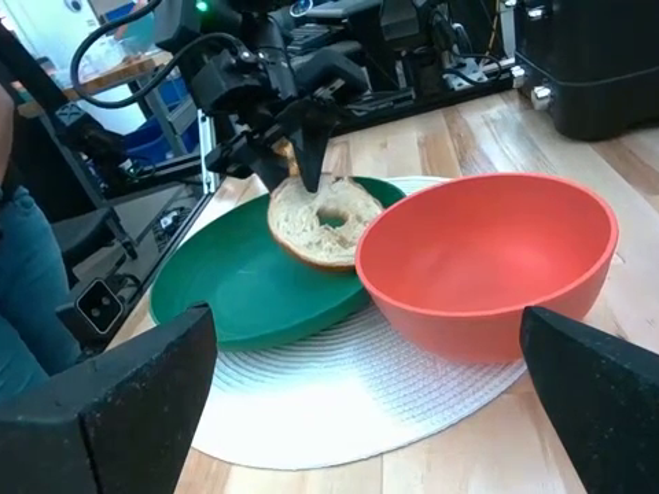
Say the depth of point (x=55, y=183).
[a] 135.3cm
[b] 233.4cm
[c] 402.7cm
b
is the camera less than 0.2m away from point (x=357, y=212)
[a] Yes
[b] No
b
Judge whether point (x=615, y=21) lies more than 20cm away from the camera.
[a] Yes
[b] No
a
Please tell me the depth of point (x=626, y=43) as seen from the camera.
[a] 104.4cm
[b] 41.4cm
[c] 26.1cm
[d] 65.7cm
b
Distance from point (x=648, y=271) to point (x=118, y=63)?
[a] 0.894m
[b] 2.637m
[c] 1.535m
b
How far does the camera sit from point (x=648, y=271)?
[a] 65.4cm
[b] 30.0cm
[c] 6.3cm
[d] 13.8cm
b
